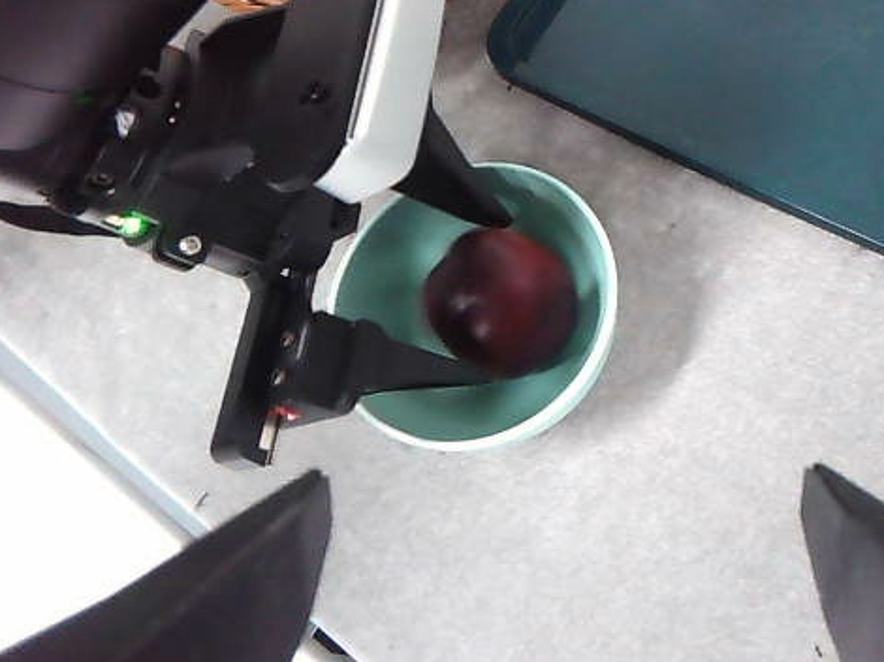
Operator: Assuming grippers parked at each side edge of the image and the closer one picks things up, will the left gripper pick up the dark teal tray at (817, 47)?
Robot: no
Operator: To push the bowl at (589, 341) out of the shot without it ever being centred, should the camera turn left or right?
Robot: left
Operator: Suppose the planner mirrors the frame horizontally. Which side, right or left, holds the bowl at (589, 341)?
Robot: left
